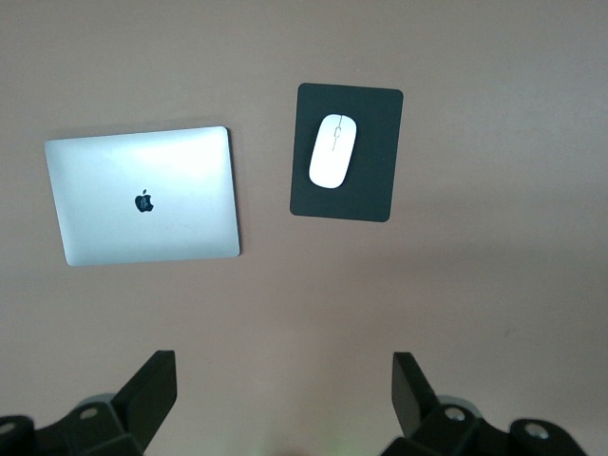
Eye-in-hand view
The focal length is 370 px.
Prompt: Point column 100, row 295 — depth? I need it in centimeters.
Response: I'd say 64.8 centimeters.

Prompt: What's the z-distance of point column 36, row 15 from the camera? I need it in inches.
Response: About 22.3 inches.

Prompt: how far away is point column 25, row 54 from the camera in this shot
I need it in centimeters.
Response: Close to 57.8 centimeters.

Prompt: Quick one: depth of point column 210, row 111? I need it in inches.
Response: I'd estimate 23.0 inches.

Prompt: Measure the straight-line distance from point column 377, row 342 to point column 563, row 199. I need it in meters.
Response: Somewhere around 0.387 meters.

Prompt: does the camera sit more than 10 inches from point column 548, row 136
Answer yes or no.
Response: yes

